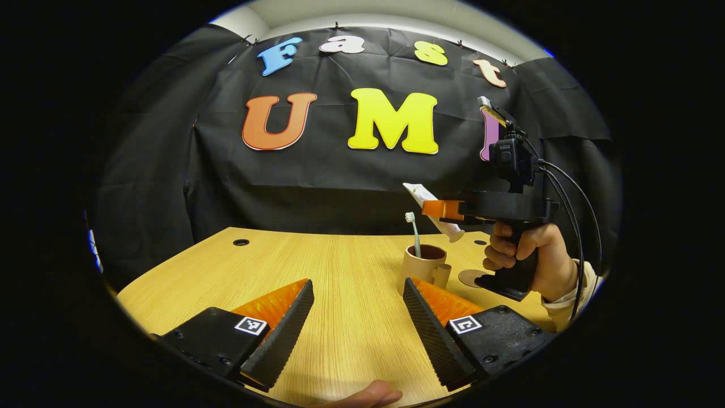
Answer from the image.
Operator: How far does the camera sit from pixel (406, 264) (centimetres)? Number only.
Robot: 27.2
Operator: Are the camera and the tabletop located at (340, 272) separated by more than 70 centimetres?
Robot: no
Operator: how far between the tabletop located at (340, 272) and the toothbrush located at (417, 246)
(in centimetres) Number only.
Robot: 17.2
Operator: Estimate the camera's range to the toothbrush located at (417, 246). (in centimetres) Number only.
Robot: 29.3
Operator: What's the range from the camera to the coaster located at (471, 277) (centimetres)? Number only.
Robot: 31.5
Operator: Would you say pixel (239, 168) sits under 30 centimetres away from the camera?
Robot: no
